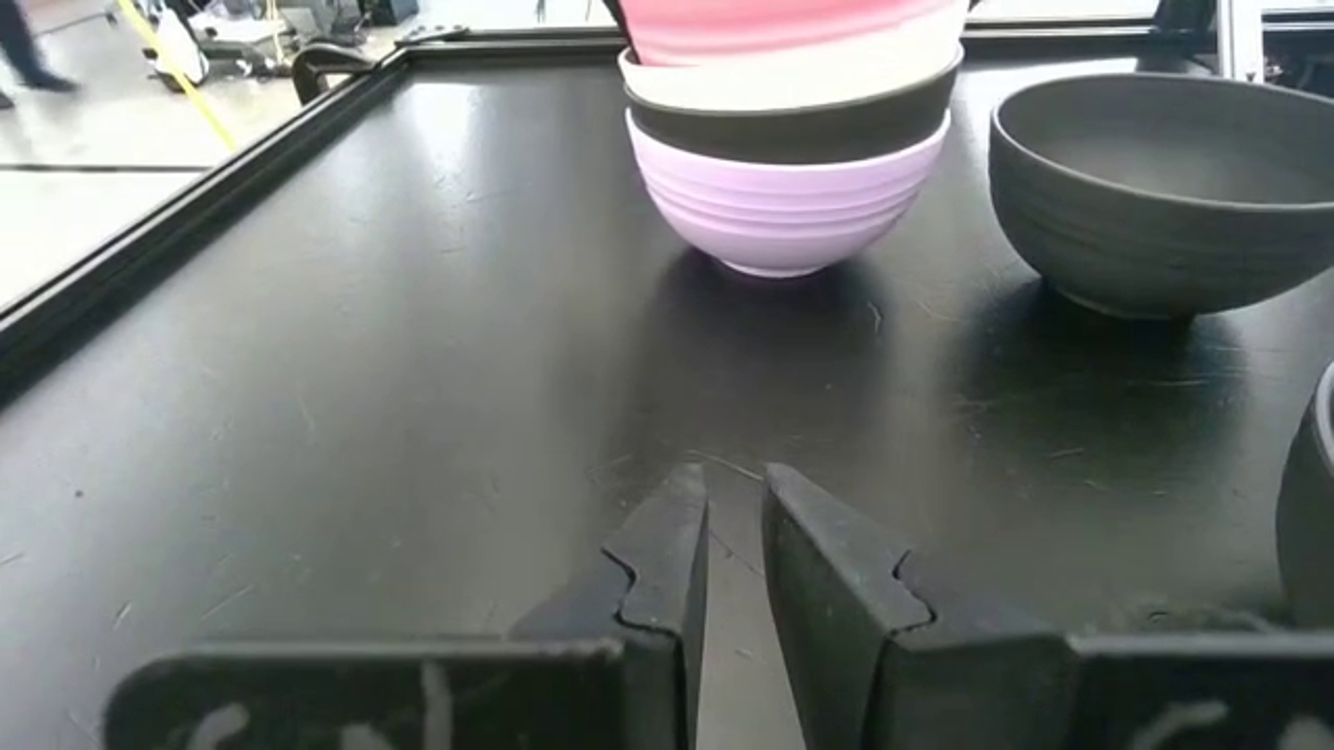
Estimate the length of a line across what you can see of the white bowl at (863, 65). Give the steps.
True size ≈ 12.5 cm
Edges: (634, 92), (958, 42)
Size in pixels = √((958 − 634)² + (92 − 42)²) = 328 px
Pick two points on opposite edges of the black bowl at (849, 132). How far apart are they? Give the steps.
True size ≈ 11.7 cm
Edges: (653, 136), (948, 99)
Size in pixels = √((948 − 653)² + (136 − 99)²) = 297 px
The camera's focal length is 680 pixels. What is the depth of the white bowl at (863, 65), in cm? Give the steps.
Distance = focal length × true size ÷ size in pixels = 680 × 12.5 ÷ 328 = 25.9 cm
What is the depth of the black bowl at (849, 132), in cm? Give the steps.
Distance = focal length × true size ÷ size in pixels = 680 × 11.7 ÷ 297 = 26.8 cm
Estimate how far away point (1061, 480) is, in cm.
24.0
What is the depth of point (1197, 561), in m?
0.213
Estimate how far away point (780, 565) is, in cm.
9.1
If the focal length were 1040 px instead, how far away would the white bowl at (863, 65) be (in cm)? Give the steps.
Distance = focal length × true size ÷ size in pixels = 1040 × 12.5 ÷ 328 = 39.6 cm
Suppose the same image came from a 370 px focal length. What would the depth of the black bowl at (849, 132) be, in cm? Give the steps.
Distance = focal length × true size ÷ size in pixels = 370 × 11.7 ÷ 297 = 14.6 cm
